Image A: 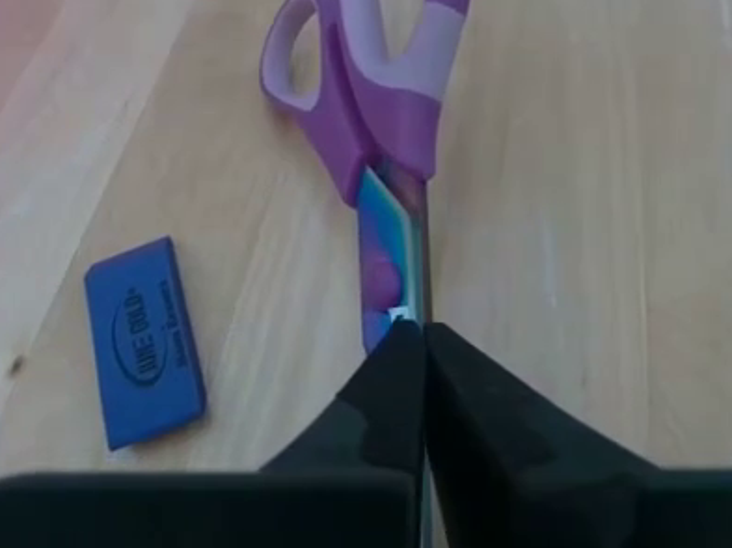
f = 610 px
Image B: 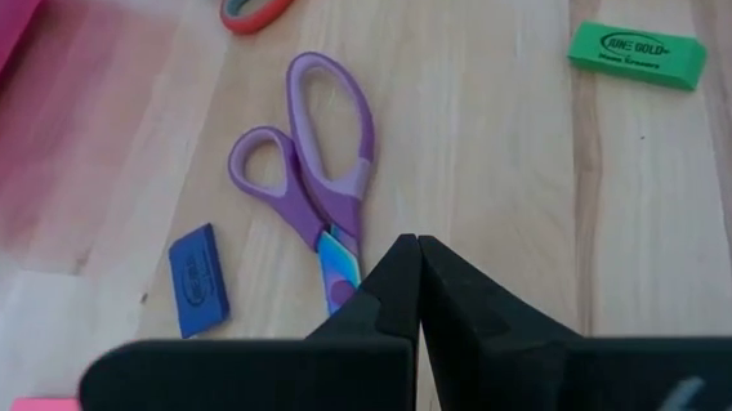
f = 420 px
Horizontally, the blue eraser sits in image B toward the left.
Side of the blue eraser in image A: left.
